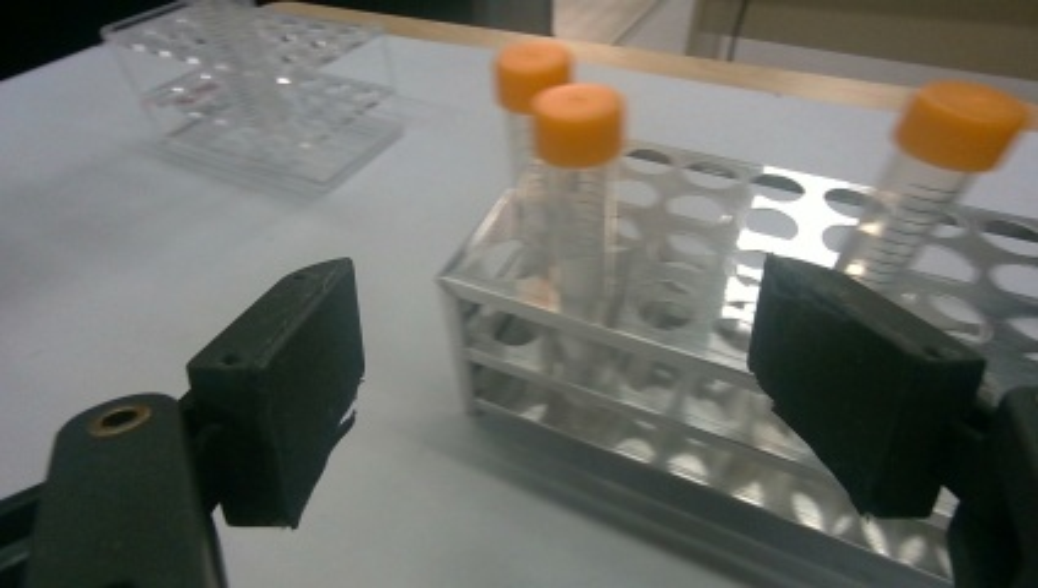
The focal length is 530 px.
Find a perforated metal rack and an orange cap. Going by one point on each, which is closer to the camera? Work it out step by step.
Perforated metal rack: pixel (669, 410), depth ≈ 15.9 cm
Orange cap: pixel (963, 121), depth ≈ 10.5 cm
Depths: 10.5 < 15.9
Closer: orange cap
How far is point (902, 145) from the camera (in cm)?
11.6
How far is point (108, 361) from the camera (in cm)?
23.3
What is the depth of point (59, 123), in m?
0.396
